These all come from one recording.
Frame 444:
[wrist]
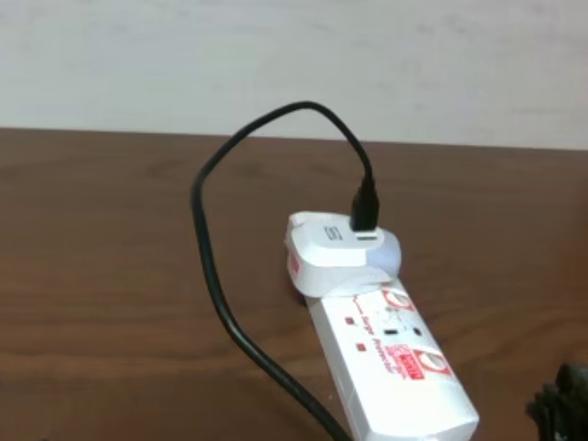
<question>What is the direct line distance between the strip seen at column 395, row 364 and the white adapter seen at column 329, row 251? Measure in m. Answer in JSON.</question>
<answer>{"estimate_m": 0.077}</answer>
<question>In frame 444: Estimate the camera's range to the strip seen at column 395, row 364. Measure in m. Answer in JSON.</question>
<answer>{"estimate_m": 0.314}</answer>
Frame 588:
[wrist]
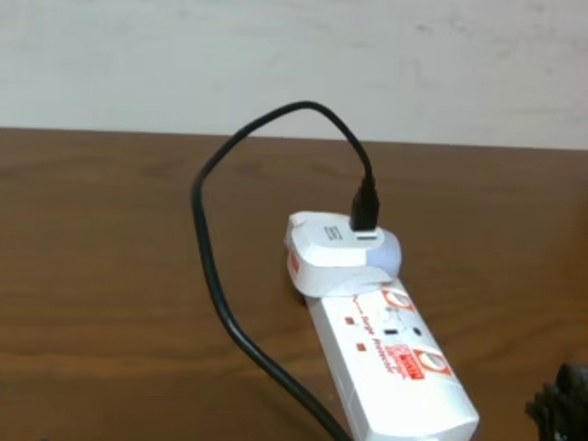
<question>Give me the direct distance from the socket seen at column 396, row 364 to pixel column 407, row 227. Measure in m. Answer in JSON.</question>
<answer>{"estimate_m": 0.205}</answer>
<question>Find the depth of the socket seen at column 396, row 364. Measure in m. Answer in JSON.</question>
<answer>{"estimate_m": 0.314}</answer>
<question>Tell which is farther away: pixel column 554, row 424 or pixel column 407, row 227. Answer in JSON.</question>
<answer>{"estimate": "pixel column 407, row 227"}</answer>
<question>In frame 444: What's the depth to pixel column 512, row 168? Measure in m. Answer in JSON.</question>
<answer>{"estimate_m": 0.652}</answer>
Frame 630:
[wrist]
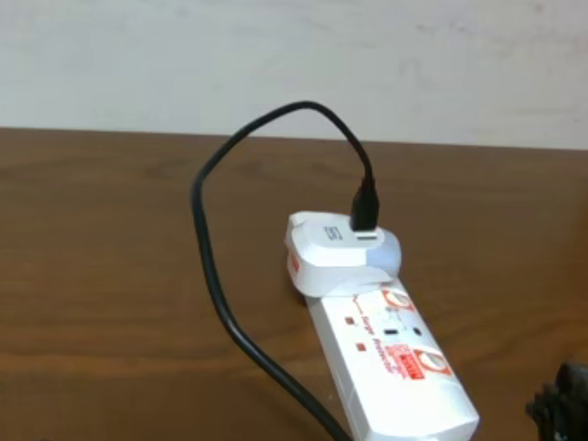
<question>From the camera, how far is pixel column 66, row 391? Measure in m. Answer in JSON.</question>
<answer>{"estimate_m": 0.295}</answer>
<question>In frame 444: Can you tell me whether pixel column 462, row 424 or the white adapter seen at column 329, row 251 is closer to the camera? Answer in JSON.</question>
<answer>{"estimate": "pixel column 462, row 424"}</answer>
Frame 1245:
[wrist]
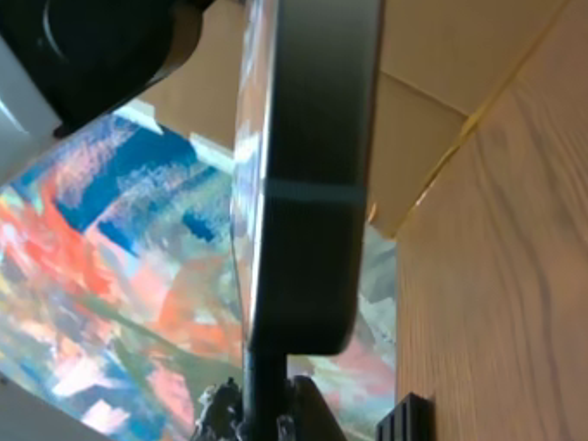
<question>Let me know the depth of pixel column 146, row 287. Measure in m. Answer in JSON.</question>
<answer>{"estimate_m": 1.034}</answer>
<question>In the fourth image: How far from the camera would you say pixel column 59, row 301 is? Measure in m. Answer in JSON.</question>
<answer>{"estimate_m": 1.097}</answer>
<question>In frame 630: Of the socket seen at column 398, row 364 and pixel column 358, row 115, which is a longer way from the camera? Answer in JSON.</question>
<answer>{"estimate": "pixel column 358, row 115"}</answer>
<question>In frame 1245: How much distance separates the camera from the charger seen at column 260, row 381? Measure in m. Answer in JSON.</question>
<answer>{"estimate_m": 0.074}</answer>
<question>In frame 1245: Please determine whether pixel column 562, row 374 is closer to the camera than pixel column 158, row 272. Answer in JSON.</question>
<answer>{"estimate": true}</answer>
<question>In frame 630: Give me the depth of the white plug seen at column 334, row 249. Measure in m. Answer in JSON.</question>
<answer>{"estimate_m": 0.351}</answer>
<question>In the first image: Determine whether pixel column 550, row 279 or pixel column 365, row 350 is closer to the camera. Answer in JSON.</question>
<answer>{"estimate": "pixel column 365, row 350"}</answer>
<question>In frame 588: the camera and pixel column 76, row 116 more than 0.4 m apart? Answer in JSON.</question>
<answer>{"estimate": true}</answer>
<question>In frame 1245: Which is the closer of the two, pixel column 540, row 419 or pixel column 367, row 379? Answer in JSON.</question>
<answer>{"estimate": "pixel column 540, row 419"}</answer>
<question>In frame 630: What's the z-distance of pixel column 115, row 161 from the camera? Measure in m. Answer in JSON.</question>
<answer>{"estimate_m": 0.538}</answer>
